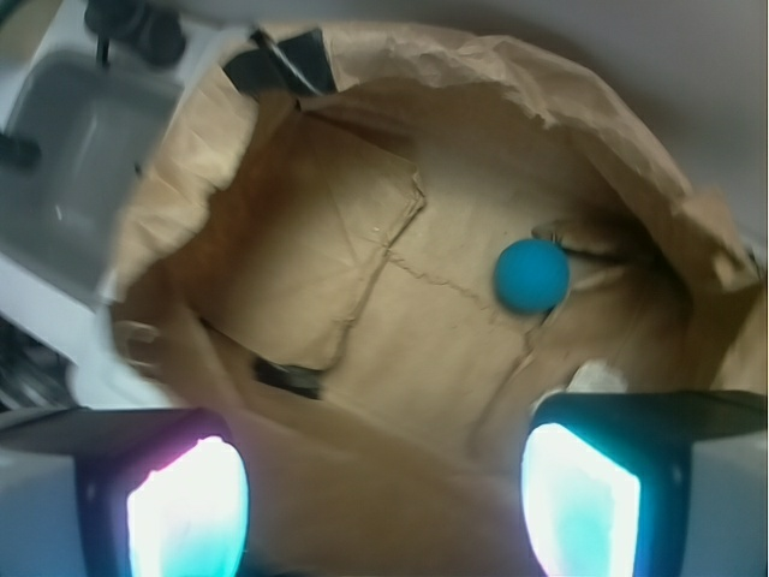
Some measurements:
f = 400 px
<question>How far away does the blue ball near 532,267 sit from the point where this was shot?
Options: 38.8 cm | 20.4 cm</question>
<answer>20.4 cm</answer>
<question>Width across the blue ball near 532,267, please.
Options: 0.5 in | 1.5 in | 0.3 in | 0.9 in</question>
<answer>1.5 in</answer>
